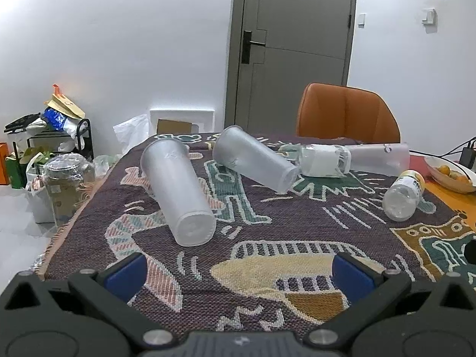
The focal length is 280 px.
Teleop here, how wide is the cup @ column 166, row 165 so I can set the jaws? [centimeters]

Roughly 6.2 centimeters.

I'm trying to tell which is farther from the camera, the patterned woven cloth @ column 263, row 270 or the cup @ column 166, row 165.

Looks like the cup.

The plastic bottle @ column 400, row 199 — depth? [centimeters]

About 40.9 centimeters.

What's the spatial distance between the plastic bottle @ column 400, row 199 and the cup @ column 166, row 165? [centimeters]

approx 37.0 centimeters

